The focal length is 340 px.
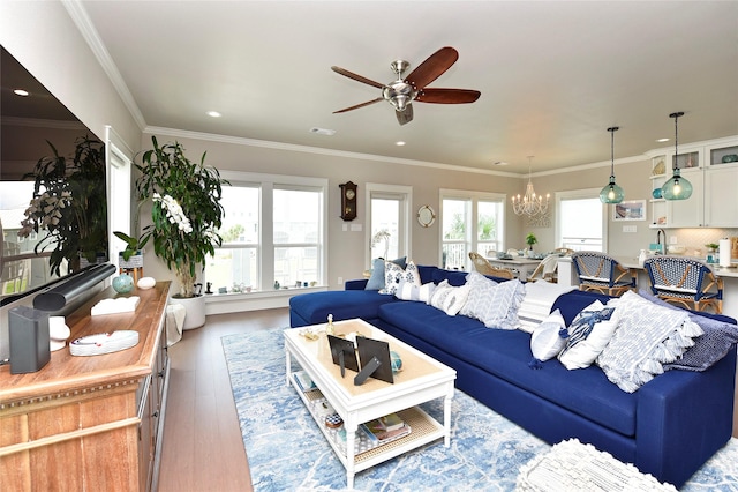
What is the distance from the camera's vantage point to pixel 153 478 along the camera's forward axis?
1.62m

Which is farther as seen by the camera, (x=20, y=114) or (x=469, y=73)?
(x=469, y=73)

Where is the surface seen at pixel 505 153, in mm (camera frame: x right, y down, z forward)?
(2365, -1606, 5836)

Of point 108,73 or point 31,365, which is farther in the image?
point 108,73

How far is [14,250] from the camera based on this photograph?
1.17 metres

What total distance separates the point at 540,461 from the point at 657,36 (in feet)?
9.18

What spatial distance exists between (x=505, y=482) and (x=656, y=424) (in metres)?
0.74

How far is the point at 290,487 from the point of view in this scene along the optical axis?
1674 millimetres

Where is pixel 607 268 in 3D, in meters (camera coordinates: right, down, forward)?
(2.93, 0.28, 4.15)

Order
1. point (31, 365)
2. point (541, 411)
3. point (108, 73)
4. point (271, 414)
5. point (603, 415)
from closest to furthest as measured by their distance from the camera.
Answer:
point (31, 365)
point (603, 415)
point (541, 411)
point (271, 414)
point (108, 73)

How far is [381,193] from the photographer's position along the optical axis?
249 inches

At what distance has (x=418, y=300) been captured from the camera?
3.76 metres

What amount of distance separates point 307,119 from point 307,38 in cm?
174

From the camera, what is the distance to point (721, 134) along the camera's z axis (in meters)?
4.64

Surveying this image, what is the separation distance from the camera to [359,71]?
286 cm

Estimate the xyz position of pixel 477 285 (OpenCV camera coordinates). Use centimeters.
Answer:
(101, 37, 312)

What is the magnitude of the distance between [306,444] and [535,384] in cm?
140

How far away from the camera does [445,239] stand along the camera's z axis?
7.16 metres

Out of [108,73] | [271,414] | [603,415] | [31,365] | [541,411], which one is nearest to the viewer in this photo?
[31,365]

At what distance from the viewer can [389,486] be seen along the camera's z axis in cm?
168

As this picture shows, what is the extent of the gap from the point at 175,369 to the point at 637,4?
435cm

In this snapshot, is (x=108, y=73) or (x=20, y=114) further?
(x=108, y=73)

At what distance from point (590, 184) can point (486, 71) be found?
17.0ft
